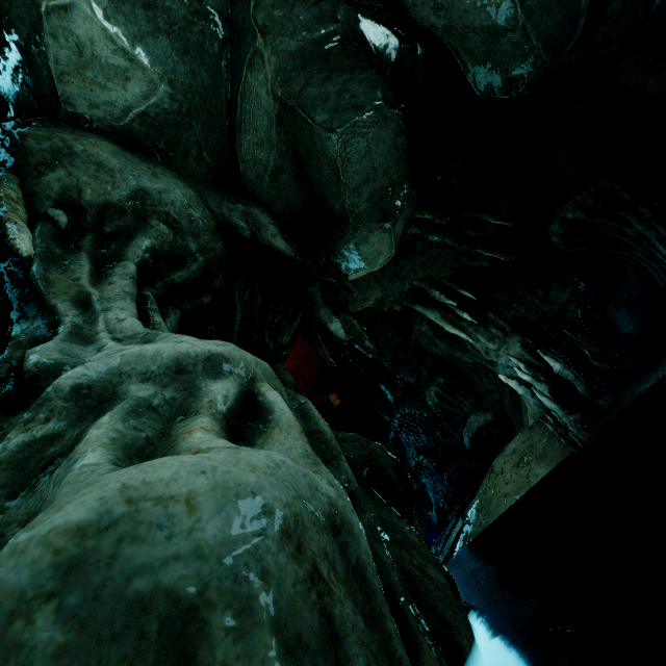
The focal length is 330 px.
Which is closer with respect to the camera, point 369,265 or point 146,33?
point 146,33

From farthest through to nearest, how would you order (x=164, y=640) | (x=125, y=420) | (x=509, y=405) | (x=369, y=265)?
1. (x=509, y=405)
2. (x=369, y=265)
3. (x=125, y=420)
4. (x=164, y=640)

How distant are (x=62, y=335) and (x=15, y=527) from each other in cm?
138

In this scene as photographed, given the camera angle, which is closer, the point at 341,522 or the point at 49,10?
the point at 341,522

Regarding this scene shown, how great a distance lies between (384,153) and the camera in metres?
4.97

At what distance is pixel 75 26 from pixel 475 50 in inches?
168

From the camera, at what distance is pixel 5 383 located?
71.1 inches

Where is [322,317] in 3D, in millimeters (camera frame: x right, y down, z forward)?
(-166, -229, 5055)

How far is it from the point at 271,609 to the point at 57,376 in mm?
1434

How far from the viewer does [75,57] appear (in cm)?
296

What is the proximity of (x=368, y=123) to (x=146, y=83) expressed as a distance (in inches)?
104

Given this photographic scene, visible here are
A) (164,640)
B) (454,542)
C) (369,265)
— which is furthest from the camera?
(454,542)

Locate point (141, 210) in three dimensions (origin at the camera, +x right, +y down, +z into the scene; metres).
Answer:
(-1.89, -1.20, 3.28)

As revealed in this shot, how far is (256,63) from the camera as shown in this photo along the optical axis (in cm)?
391

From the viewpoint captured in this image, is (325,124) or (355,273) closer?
(325,124)

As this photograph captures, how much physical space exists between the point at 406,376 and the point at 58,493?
463 inches

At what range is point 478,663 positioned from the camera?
1674 mm

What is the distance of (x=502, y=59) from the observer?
13.6 ft

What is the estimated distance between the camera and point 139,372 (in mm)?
1570

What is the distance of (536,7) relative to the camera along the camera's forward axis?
335 cm

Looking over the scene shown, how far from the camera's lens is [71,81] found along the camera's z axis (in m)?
3.04

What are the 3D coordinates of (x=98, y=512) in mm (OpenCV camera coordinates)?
(-548, 419, 778)

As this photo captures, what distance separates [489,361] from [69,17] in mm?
9403
